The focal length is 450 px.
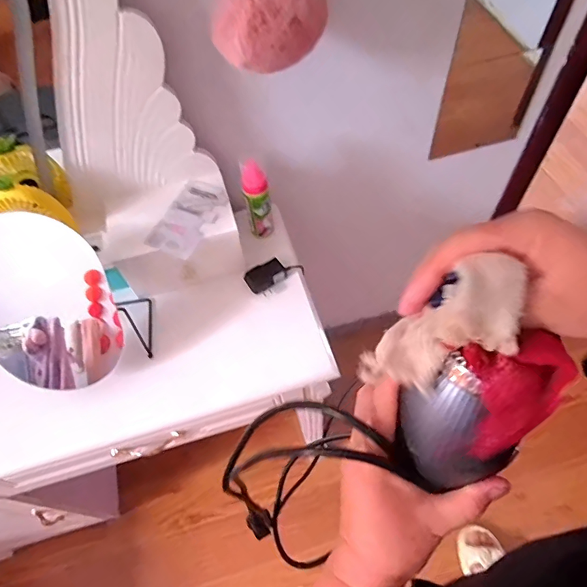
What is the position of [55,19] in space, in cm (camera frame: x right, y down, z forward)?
(-27.0, -31.0, 51.0)

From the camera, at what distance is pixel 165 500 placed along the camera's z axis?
1.15 m

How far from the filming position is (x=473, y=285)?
238 millimetres

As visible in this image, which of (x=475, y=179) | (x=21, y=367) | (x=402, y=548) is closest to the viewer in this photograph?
(x=402, y=548)

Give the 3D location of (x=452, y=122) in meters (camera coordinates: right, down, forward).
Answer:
(0.575, -0.620, 1.616)

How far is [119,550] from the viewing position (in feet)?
3.69

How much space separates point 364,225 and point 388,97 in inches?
10.49

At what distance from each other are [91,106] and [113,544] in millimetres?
1029

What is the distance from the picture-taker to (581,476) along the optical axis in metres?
1.13

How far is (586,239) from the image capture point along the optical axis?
24.6cm

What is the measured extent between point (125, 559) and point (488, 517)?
907 mm

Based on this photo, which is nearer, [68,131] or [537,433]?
[68,131]

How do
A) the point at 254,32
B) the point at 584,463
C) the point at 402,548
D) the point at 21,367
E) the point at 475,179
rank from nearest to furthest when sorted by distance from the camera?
the point at 402,548 → the point at 254,32 → the point at 21,367 → the point at 475,179 → the point at 584,463

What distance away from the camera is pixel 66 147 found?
2.139 ft

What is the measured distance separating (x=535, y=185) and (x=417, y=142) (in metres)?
0.78

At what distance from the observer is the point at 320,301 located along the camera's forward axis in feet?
3.28

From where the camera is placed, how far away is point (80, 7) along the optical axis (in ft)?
1.67

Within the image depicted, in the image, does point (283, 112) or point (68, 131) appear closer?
point (68, 131)

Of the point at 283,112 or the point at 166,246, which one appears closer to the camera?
the point at 166,246

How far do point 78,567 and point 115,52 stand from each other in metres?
1.14

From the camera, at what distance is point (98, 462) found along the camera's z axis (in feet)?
2.38

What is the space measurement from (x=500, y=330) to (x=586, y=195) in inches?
56.19

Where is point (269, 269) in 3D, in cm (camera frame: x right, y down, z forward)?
(-4.2, -4.2, 77.8)
